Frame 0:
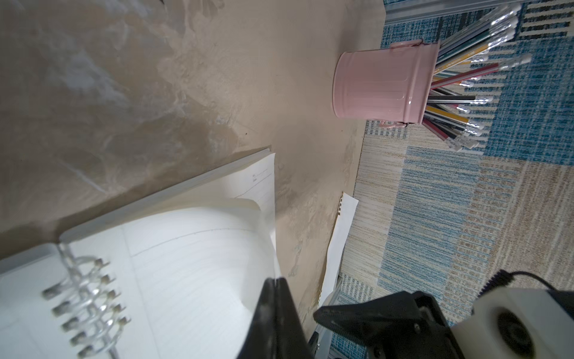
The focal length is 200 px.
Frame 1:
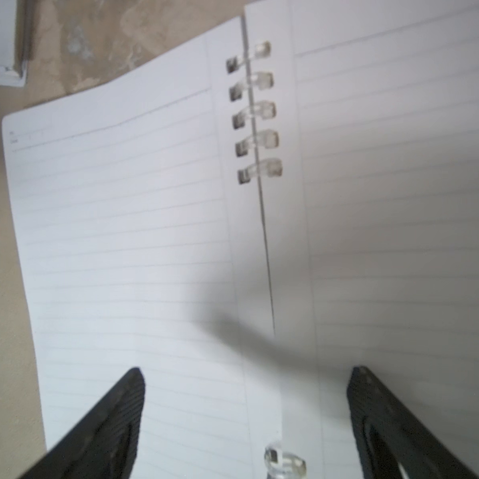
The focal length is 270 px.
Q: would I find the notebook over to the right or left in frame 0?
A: left
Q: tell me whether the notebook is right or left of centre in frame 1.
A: right
